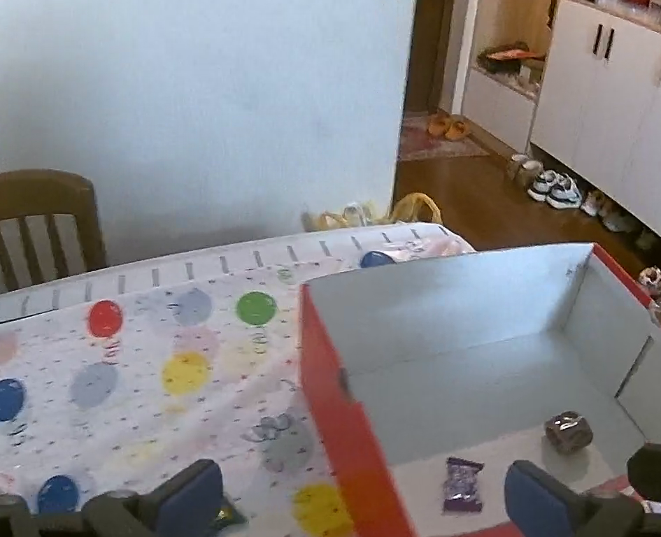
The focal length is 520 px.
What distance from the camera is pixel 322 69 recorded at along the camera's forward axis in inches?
45.43

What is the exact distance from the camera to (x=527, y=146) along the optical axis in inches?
98.71

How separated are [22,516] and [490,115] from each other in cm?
295.4

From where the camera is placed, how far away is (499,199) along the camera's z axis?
2.321 metres

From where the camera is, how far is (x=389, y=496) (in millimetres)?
240

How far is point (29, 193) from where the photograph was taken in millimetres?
707

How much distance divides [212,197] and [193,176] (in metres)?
0.079

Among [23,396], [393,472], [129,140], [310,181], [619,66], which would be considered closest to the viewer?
[393,472]

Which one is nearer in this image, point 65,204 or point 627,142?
point 65,204

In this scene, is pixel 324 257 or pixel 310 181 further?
pixel 310 181

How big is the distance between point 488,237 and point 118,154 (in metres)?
1.469

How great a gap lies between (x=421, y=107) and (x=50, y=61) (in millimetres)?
2459

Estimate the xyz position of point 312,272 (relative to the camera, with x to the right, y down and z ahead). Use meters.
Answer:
(-0.019, 0.004, 0.550)

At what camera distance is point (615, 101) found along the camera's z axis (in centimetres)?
187.1

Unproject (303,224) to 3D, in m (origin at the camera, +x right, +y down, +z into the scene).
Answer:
(-0.073, -0.119, 1.390)

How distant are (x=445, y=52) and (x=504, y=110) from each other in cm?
55.8

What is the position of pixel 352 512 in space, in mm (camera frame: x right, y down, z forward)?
(13, 160, 318)

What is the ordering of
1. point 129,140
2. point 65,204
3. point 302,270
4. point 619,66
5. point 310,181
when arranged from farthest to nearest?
point 619,66
point 310,181
point 129,140
point 65,204
point 302,270

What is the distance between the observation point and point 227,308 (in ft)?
1.651

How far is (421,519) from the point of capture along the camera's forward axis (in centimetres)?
32.7

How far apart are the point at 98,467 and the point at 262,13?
97.4 centimetres

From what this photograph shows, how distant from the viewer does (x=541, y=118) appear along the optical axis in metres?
2.339

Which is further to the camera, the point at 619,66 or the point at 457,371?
the point at 619,66
